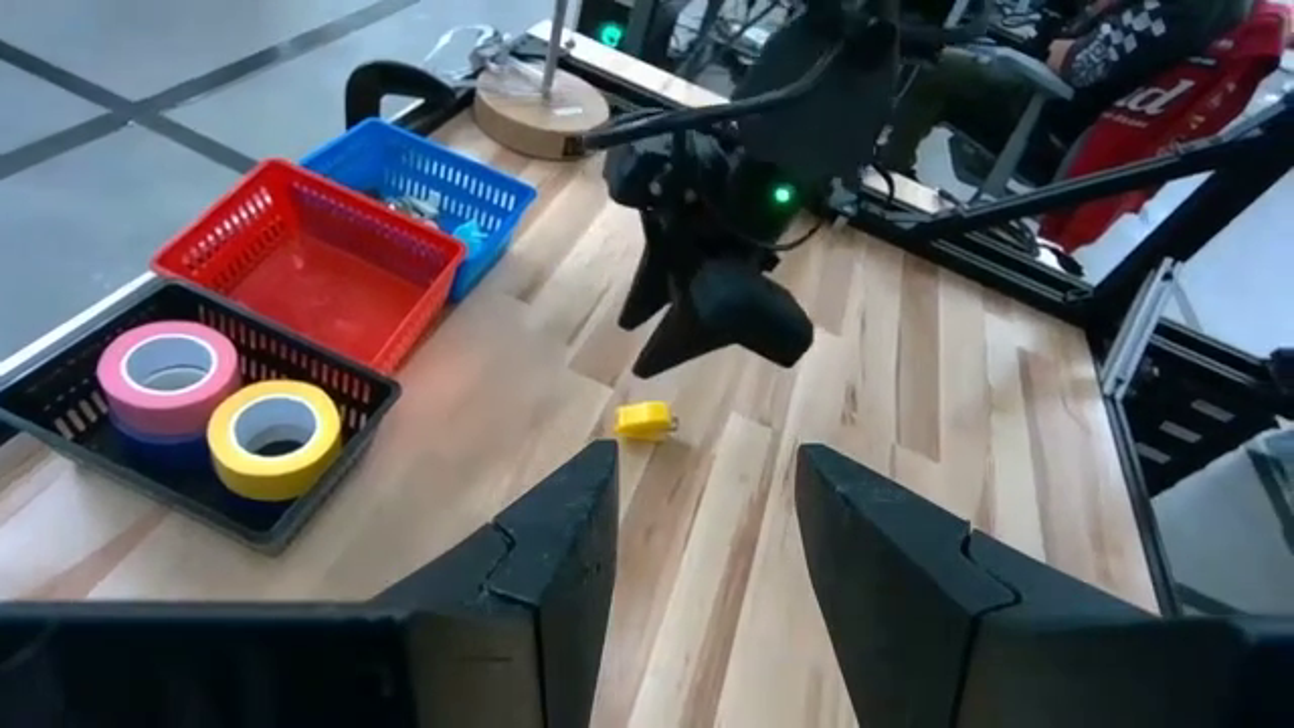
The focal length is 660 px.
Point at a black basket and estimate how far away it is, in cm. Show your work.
Pixel: (51, 395)
Edges: (66, 338), (344, 474)
Span in the image = sqrt((344 - 66)^2 + (474 - 338)^2) = 309 px
Actual span: about 16.0 cm
Distance from the camera = focal length * actual span / span in the image = 660 * 16.0 / 309 = 34.2 cm
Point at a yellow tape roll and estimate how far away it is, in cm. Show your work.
Pixel: (280, 415)
Edges: (273, 381), (273, 500)
Span in the image = 500 - 381 = 119 px
Actual span: about 6.5 cm
Distance from the camera = focal length * actual span / span in the image = 660 * 6.5 / 119 = 36.1 cm
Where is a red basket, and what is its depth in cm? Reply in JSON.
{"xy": [298, 245], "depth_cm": 47.8}
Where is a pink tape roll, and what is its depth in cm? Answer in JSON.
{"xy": [168, 365], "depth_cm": 35.6}
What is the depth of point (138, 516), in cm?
33.8
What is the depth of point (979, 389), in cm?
61.7
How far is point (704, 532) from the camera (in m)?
0.43
